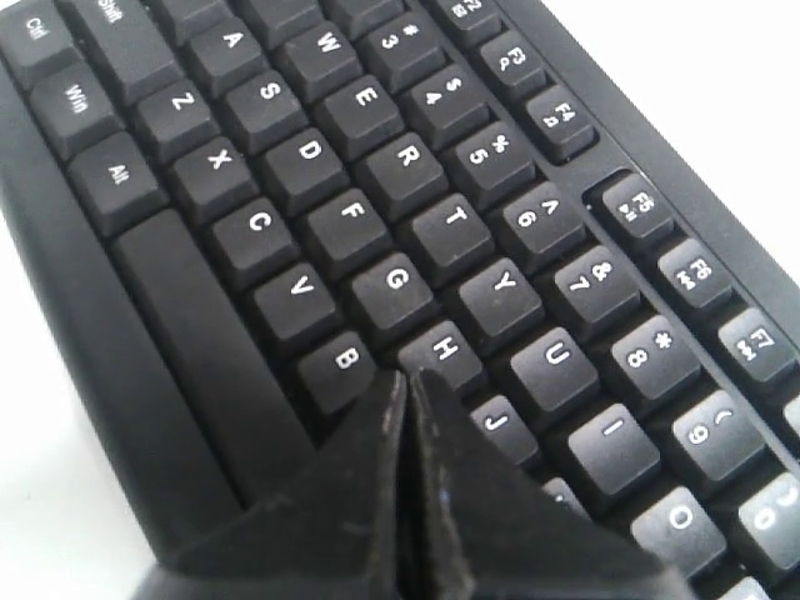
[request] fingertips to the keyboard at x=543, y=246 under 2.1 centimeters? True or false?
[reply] false
